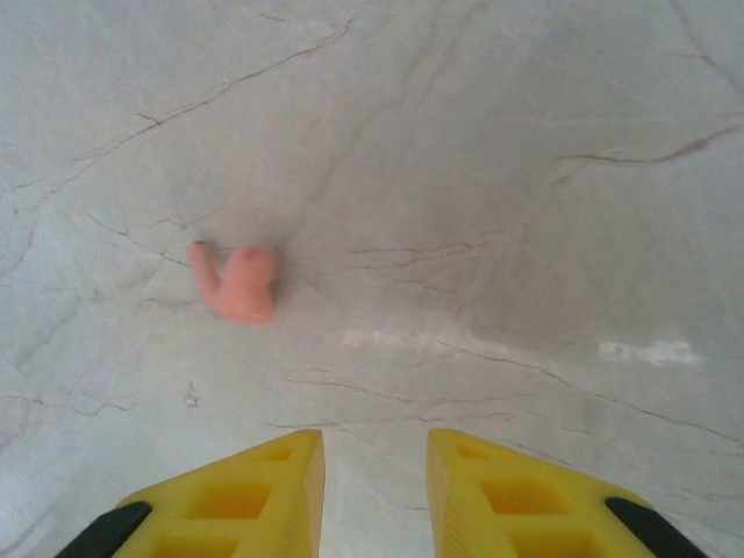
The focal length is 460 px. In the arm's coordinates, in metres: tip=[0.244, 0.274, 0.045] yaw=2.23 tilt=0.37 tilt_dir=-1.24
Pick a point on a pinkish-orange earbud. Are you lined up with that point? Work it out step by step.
Pinkish-orange earbud: at (238, 297)
Where the gripper would land: (417, 369)
Gap right in the image ≈ -0.051 m
Gap up in the image ≈ 0.016 m
Image right, in the arm's axes = (cos(yaw), sin(yaw)) = (cos(2.23), sin(2.23)) = (-0.612, 0.790)
Image up, in the arm's axes = (-sin(yaw), cos(yaw)) = (-0.790, -0.612)
Move = gap right × image right + gap up × image up = -0.051 × (-0.612, 0.790) + 0.016 × (-0.790, -0.612) = (0.019, -0.050) m
Target = tip + move = (0.244, 0.274) + (0.019, -0.050) = (0.263, 0.224) m
Length of the move = √(0.019² + (-0.050)²) = 0.053 m
Lined up (within 0.02 m)? 0.053 ≥ 0.02, so no
